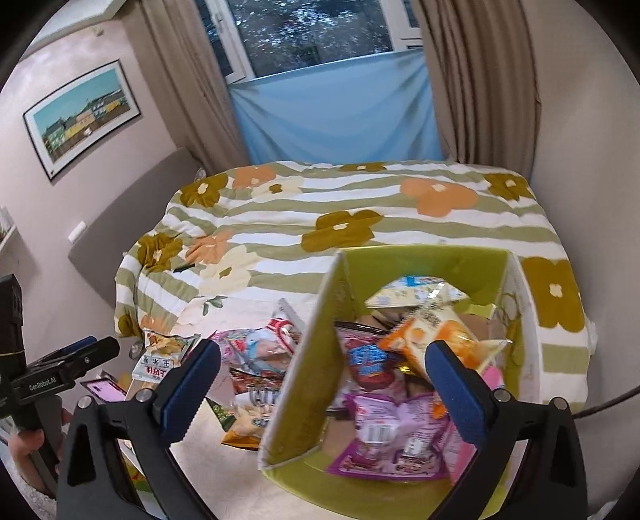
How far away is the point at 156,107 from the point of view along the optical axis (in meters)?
1.13

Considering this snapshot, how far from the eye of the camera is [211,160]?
1.46 m

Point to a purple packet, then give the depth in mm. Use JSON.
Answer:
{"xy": [392, 436], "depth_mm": 195}

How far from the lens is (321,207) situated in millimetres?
976

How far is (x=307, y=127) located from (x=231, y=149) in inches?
20.18

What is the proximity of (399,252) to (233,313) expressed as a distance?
1.181 ft

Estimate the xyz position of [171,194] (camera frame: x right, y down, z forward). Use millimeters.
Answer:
(-963, -512, 1309)

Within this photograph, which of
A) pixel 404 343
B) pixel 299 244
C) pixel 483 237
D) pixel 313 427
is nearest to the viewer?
pixel 404 343

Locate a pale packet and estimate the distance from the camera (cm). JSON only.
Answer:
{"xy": [416, 294], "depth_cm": 27.9}

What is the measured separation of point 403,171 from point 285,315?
95.6 cm

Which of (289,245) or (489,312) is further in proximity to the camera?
(289,245)

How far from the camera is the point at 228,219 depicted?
1.17 meters

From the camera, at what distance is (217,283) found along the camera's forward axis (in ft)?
2.91

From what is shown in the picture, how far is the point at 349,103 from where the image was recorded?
3.807ft

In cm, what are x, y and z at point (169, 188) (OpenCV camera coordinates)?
(-98.3, -55.5, 129.2)

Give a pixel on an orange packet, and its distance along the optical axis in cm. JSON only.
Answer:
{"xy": [457, 333], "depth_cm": 20.4}

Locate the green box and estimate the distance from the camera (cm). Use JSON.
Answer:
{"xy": [424, 260], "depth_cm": 31.8}

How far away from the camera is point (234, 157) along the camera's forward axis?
1438mm

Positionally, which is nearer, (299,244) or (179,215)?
(299,244)

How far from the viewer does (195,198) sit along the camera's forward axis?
1207 mm

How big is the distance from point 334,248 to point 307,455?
0.63 m
